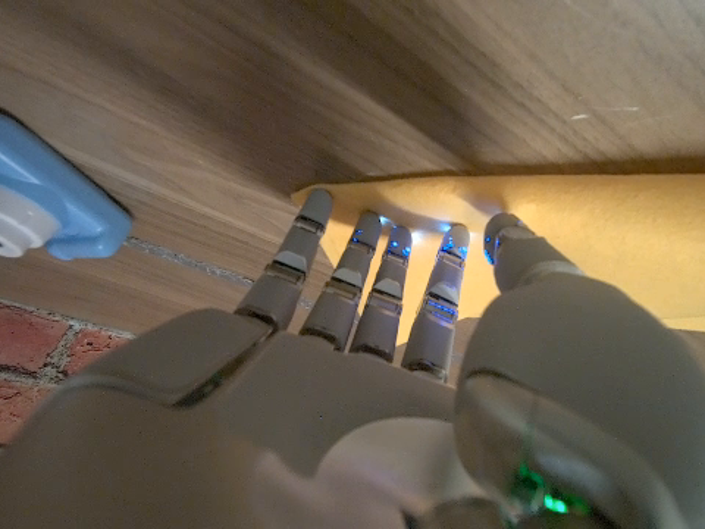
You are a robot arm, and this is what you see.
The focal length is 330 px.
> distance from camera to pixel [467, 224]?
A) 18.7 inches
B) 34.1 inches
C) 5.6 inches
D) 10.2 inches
C
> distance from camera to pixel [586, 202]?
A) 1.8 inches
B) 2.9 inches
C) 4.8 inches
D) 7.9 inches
C
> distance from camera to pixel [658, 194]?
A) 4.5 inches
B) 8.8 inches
A
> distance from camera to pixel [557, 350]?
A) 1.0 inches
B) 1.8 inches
B
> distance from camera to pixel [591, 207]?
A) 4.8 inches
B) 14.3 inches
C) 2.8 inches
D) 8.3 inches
A
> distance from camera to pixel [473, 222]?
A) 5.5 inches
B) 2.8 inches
A
